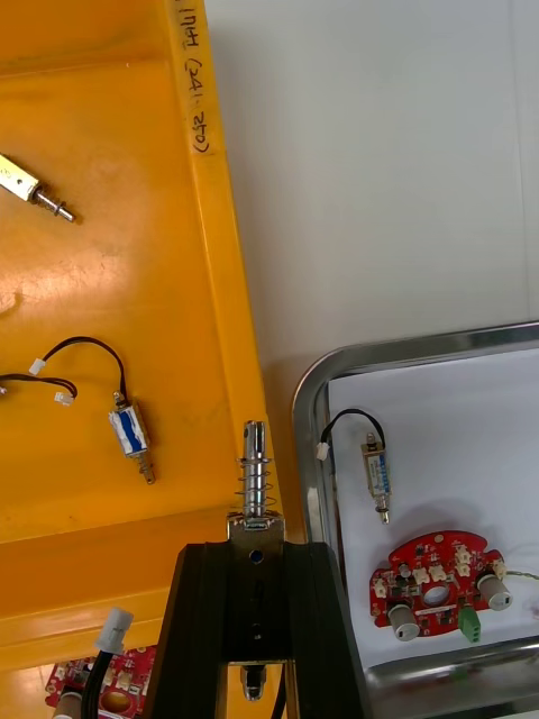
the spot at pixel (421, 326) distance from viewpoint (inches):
10.9
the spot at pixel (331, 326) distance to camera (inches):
10.8
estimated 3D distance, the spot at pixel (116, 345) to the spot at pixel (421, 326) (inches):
7.4
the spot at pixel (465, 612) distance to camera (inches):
11.7
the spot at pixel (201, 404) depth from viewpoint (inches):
10.7
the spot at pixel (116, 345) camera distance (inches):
10.4
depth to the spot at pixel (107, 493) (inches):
10.9
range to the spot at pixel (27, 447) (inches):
10.5
